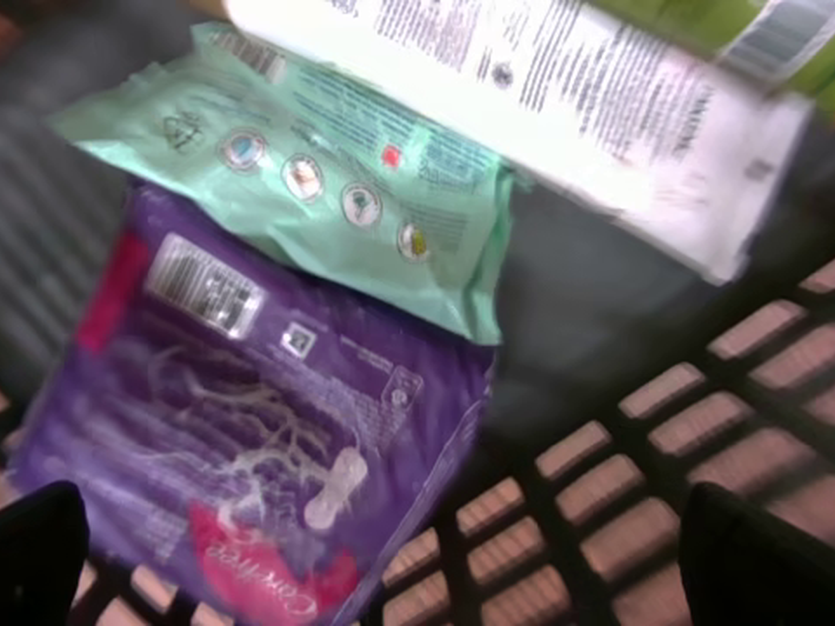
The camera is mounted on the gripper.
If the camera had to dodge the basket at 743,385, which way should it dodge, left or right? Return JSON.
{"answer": "left"}
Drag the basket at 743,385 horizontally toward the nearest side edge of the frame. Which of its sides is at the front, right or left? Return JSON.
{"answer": "right"}
